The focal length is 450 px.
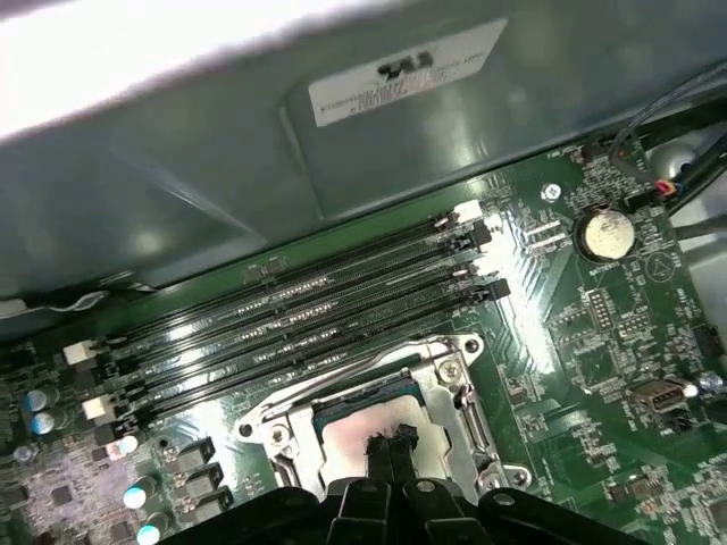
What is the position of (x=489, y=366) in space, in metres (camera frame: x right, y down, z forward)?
(0.051, 0.035, 0.181)

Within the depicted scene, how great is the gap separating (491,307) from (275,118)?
0.134 m

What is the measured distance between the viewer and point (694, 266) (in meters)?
0.201

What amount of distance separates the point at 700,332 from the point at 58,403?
0.850 feet

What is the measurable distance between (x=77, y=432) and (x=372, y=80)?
17.9cm

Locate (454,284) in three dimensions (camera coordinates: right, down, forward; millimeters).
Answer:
(37, 2, 178)

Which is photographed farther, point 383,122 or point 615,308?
point 615,308

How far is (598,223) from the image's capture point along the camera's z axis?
17.8 cm

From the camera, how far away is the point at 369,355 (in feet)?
0.580

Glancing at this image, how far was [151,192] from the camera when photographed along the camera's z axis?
85mm

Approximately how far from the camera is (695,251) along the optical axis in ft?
0.663

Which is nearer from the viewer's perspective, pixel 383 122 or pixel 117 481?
pixel 383 122

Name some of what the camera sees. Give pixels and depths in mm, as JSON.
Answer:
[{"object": "green board", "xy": [591, 330], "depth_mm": 183}]

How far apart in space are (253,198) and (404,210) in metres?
0.083

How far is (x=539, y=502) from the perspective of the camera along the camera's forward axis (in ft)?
0.327

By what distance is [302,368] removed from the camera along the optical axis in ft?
0.580

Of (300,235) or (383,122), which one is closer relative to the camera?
(383,122)

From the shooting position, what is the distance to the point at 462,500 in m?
0.104
